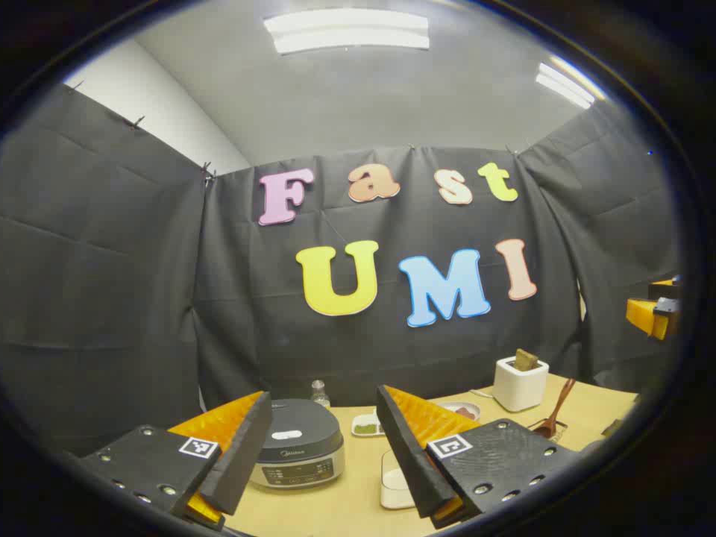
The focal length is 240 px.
Which one's further back, the small white dish near (367, 425) or the rice cooker near (299, 444)?
=> The small white dish.
what is distance of point (365, 164) to the camera
(in centimeters) No need to be exact.
=> 119cm.
quick q: point (315, 140) under 600cm from the cam? Yes or no?
=> Yes.
